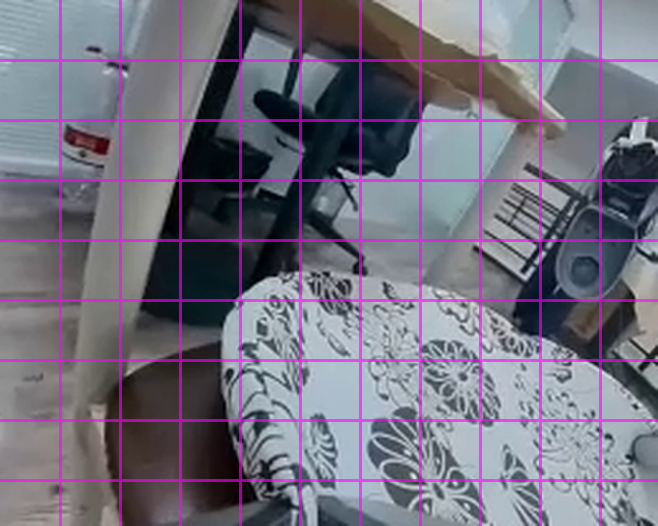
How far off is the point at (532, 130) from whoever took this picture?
0.3 m
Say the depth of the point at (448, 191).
3.1 m
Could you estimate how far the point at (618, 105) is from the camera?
2.8 m
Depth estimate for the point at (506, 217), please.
3.4 m
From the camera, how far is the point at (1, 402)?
0.5 m
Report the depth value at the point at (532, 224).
3.2 m
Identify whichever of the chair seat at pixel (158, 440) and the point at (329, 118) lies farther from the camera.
The point at (329, 118)
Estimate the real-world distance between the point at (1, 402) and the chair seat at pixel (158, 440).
0.6 m
